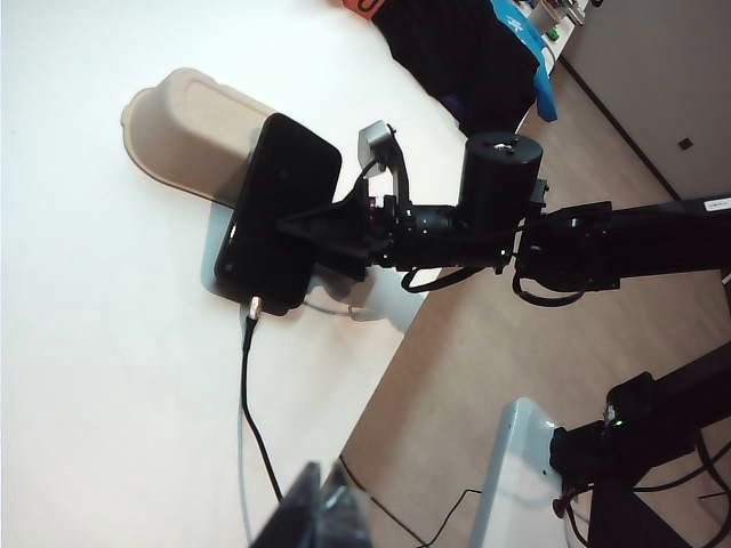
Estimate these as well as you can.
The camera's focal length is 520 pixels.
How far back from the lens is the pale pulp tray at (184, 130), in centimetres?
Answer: 41.9 cm
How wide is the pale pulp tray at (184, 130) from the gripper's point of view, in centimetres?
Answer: 11.5 cm
